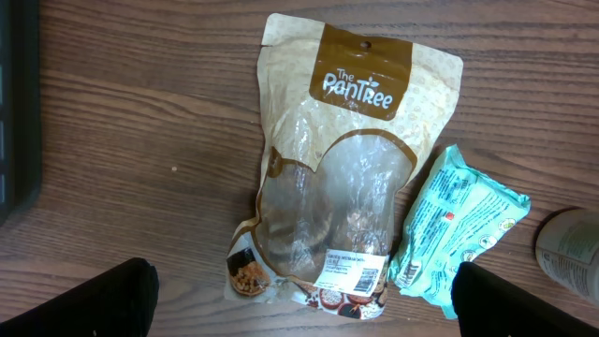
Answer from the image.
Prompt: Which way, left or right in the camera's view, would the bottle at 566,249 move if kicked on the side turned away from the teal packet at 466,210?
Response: left

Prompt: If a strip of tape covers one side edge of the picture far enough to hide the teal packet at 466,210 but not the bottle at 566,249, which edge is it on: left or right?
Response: left

